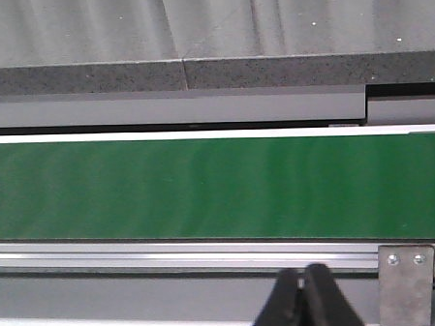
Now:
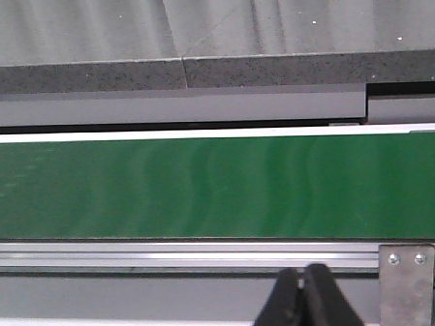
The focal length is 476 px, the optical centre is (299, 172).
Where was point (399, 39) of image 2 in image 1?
[399, 40]
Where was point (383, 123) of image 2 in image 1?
[382, 124]
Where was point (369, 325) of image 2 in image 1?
[369, 325]
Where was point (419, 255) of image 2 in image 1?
[418, 256]
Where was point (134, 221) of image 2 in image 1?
[134, 221]
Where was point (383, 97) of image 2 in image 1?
[382, 98]
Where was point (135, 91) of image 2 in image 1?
[135, 92]
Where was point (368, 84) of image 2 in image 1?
[368, 85]
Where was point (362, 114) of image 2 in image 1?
[362, 115]
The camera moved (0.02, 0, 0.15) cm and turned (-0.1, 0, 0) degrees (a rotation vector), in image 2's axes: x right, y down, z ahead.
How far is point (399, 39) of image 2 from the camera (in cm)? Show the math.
Same point in image 1: (399, 40)
Lens distortion: small
With the camera's turn undone = (399, 40) rotated by (0.1, 0, 0) degrees = (399, 39)
Parallax in x = 399 - 399 = 0 px, too small to triangulate
Depth ≈ 58.7 cm
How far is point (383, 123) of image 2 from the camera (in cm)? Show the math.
Same point in image 1: (382, 124)
Lens distortion: small
With the camera's turn undone = (382, 124) rotated by (0.1, 0, 0) degrees = (382, 123)
Parallax in x = 382 - 383 = -1 px, too small to triangulate
Depth ≈ 61.2 cm
